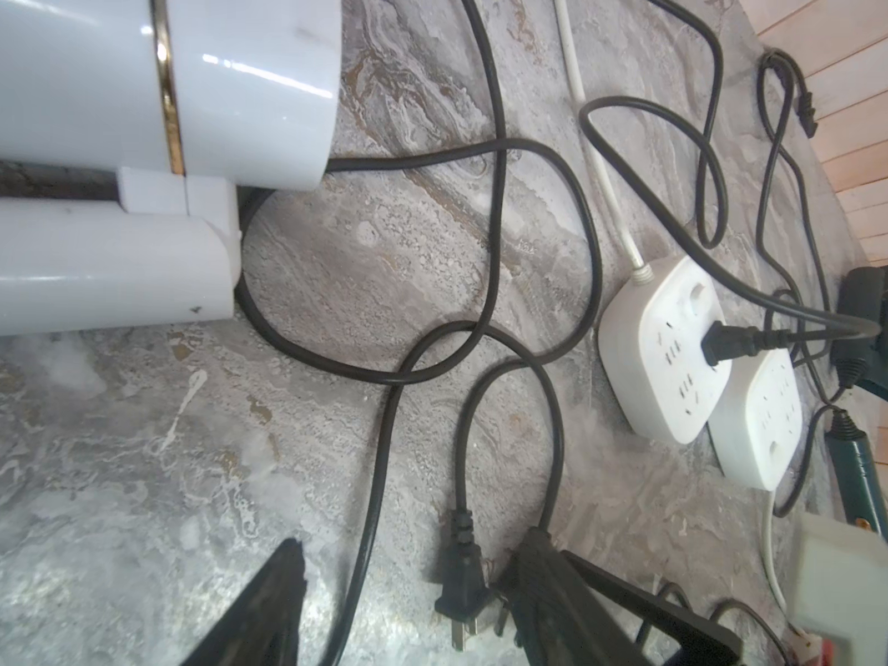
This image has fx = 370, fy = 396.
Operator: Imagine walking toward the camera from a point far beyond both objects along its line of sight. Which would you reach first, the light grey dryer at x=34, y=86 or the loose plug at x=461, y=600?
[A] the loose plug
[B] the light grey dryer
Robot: [A]
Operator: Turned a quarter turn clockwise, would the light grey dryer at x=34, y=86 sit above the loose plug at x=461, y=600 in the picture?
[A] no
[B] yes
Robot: [B]
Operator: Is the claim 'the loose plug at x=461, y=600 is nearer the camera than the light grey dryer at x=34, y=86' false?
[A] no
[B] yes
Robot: [B]
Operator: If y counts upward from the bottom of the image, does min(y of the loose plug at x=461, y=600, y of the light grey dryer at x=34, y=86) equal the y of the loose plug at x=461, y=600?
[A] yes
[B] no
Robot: [A]
